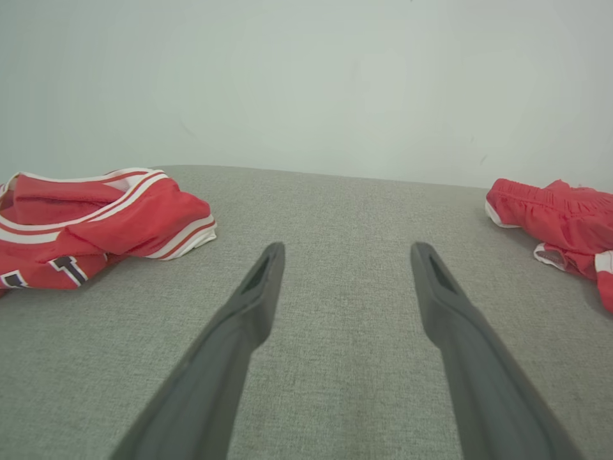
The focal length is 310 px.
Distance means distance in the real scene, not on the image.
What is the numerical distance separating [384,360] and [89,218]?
260 millimetres

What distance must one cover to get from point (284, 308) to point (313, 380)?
0.200ft

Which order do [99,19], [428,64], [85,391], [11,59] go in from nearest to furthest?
[85,391] < [428,64] < [99,19] < [11,59]

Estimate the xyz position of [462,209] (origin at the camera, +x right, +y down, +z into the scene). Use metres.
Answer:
(0.193, -0.026, 0.360)

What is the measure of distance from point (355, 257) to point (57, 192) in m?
0.26

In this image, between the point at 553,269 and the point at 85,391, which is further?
the point at 553,269

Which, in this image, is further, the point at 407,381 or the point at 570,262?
the point at 570,262

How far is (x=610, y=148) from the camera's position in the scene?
0.53 meters

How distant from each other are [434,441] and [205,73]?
2.137ft

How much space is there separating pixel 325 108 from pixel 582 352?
537mm

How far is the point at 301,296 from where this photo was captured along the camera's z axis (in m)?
0.24

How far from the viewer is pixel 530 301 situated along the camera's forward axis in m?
0.23

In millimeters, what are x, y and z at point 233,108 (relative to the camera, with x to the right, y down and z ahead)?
(-137, -233, 620)

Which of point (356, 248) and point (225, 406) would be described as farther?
point (356, 248)

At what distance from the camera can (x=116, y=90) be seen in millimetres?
641

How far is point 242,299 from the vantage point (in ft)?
0.28

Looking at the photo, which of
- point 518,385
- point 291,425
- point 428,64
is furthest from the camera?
point 428,64

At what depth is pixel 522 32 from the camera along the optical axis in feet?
1.57

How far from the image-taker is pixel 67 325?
0.765 feet

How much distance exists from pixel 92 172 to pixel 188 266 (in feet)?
2.00

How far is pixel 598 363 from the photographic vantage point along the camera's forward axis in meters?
0.18

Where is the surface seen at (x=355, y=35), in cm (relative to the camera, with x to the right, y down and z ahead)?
(8.4, -33.2, 52.7)

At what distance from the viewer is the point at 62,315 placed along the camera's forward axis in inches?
9.50
